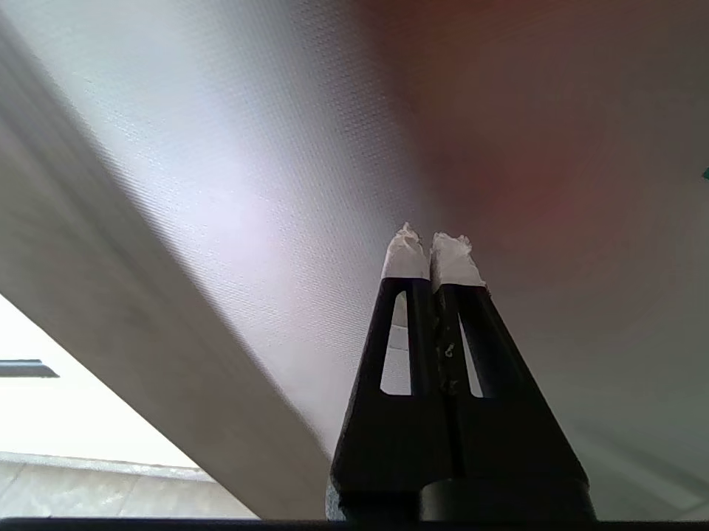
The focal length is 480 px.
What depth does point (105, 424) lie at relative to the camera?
1.43m

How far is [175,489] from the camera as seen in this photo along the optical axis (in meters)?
1.62

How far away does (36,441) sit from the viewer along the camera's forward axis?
1730 mm

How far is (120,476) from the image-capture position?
1.74 m

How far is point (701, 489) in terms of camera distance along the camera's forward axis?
638 mm

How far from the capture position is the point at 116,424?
140.8cm

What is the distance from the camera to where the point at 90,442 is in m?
1.59

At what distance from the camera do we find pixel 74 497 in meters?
1.75

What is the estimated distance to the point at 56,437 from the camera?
1.64 metres
